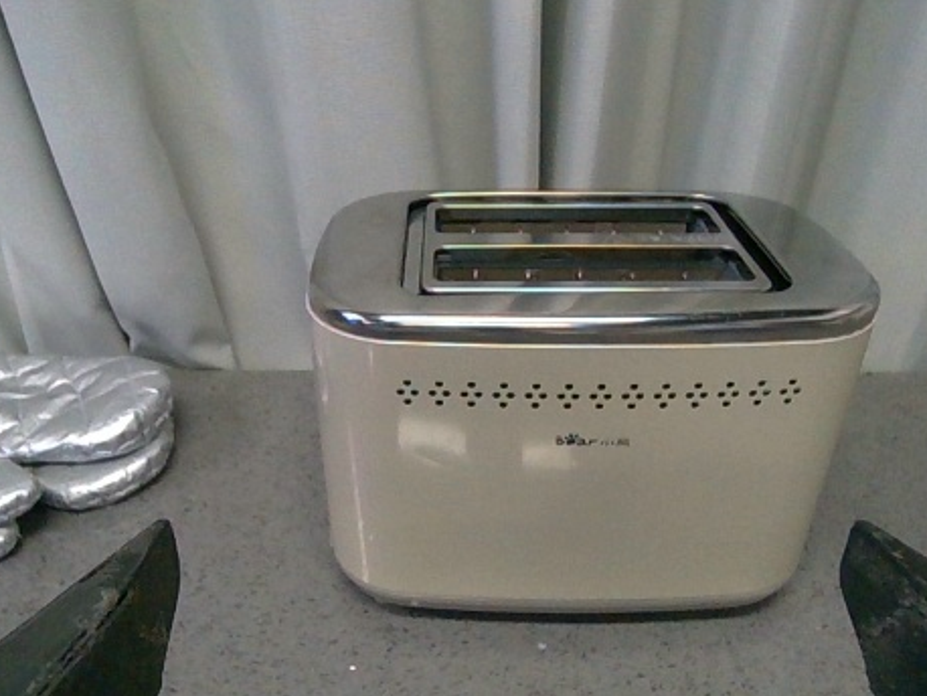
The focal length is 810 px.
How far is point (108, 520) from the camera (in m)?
0.493
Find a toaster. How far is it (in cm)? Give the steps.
Location: (585, 391)
Edges: (318, 402), (847, 402)
Span in pixels = 847 - 318 = 529 px
Physical span ≈ 23.0 cm
Distance from the camera = focal length × physical span / span in pixels = 810 × 23.0 / 529 = 35.2 cm
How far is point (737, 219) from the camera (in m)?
0.416
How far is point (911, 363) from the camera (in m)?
0.619
